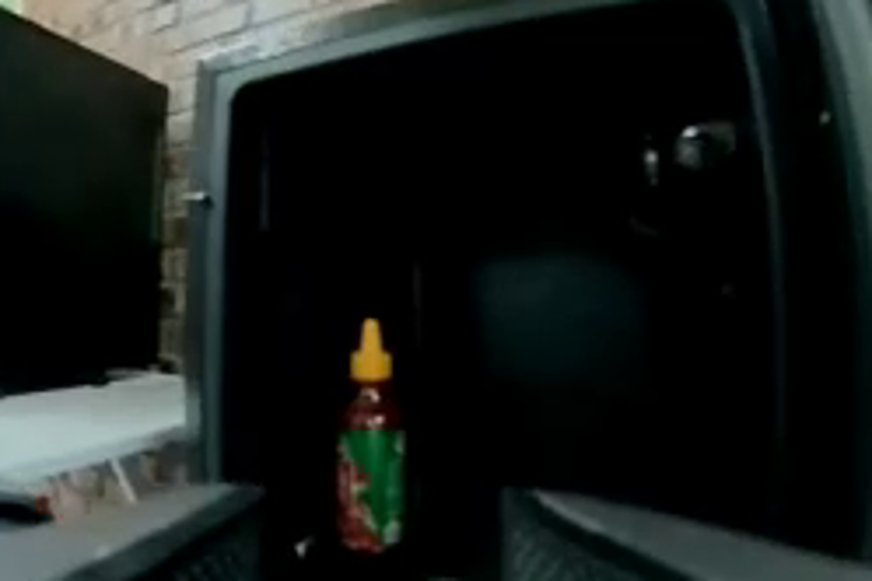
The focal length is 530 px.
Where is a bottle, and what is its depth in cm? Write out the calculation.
Position in the image: (376, 421)
Endpoints: (371, 320), (371, 551)
Span in the image = 551 - 320 = 231 px
Physical span ≈ 17.9 cm
Distance from the camera = focal length · physical span / span in the image = 530 · 17.9 / 231 = 41.1 cm
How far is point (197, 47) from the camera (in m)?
0.893
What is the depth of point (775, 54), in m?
0.209
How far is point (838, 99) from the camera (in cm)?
15.1
